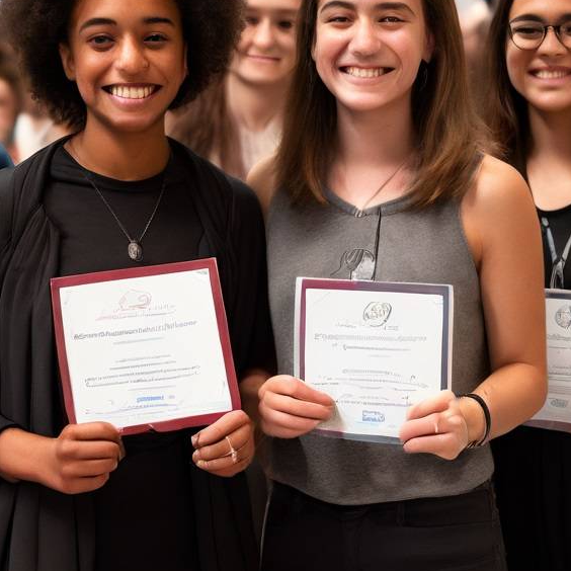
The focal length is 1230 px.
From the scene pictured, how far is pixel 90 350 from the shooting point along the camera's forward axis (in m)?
1.75

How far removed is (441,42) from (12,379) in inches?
33.0

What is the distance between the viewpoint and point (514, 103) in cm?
236

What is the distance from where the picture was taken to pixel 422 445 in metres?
1.74

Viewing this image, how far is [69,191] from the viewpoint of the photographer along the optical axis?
1.85m

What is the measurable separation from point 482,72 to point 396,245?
667mm

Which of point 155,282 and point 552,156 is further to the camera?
point 552,156

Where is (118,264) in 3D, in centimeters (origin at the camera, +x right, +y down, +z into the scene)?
(-24, -3, 181)

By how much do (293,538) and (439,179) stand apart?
59cm

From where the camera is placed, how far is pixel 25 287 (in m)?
1.78

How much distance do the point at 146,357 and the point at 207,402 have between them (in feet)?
0.35

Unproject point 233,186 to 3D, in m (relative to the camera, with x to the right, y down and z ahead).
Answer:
(-0.08, -0.16, 1.97)

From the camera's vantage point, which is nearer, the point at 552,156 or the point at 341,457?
the point at 341,457

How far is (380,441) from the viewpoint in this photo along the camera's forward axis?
179 cm

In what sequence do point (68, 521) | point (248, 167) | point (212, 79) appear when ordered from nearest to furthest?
point (68, 521)
point (212, 79)
point (248, 167)

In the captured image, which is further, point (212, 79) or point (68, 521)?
point (212, 79)

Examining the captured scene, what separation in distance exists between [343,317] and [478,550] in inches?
15.7

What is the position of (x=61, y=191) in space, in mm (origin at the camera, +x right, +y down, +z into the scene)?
(-340, -141, 1852)

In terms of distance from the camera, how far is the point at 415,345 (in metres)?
1.78

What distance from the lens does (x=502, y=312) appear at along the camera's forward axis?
1.87 metres

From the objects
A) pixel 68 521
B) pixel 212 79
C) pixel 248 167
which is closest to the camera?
pixel 68 521

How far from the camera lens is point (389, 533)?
72.2 inches

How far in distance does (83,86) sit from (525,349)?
30.5 inches
